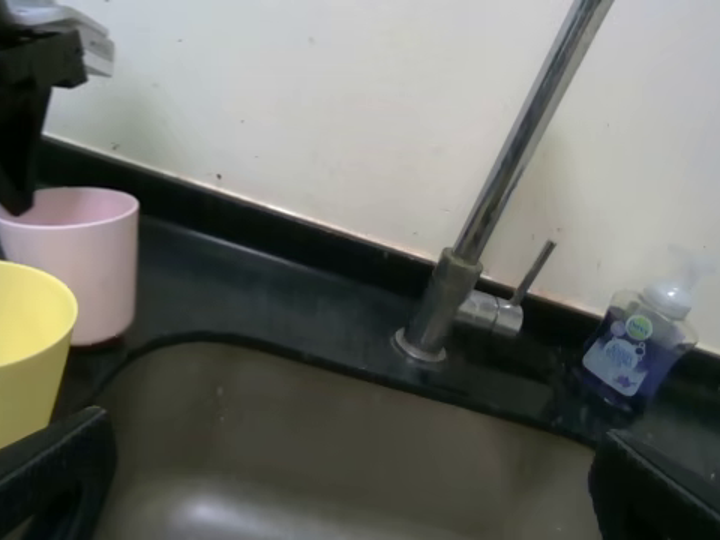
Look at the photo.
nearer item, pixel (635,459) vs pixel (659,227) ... pixel (635,459)
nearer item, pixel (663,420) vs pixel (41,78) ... pixel (41,78)
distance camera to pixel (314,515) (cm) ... 42
